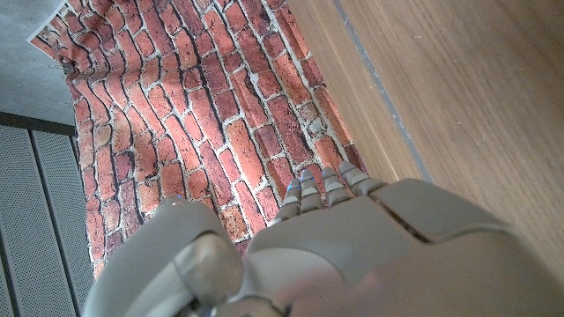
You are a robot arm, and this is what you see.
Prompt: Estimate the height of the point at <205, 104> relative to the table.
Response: Its height is 0.338 m.

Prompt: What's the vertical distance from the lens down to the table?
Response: It's 0.143 m up.

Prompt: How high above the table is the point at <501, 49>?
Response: It's 0.000 m up.

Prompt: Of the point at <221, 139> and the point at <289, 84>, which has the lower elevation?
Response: It's the point at <289, 84>.

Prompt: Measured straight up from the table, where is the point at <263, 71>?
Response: Its height is 0.147 m.

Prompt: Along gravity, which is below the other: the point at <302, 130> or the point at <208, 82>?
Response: It's the point at <302, 130>.

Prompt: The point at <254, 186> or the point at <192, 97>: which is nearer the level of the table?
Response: It's the point at <254, 186>.

